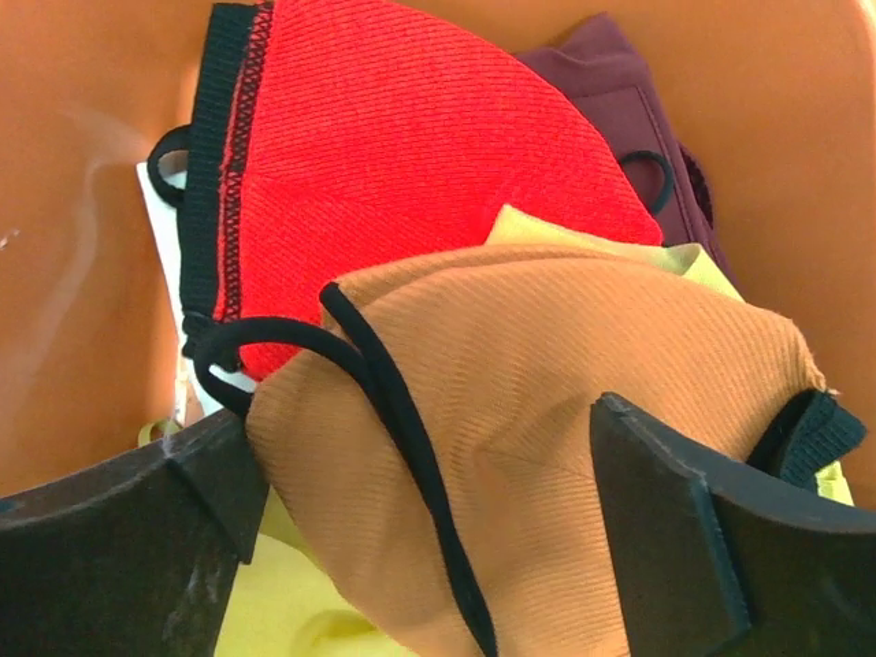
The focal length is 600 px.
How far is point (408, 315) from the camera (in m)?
0.133
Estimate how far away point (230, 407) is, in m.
0.129
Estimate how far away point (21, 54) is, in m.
0.145
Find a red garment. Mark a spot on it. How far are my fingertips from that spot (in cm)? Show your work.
Where the fingertips would meet: pixel (432, 405), depth: about 14.9 cm
Red garment: pixel (408, 130), depth: about 18.4 cm
Forward = object depth - fingertip depth = 18.4 - 14.9 = 3.5 cm
Right of the fingertips: about -0.9 cm
Down from the fingertips: about -8.1 cm
Straight-line distance = sqrt(forward^2 + right^2 + down^2) = sqrt(3.5^2 + (-0.9)^2 + (-8.1)^2) = 8.9 cm
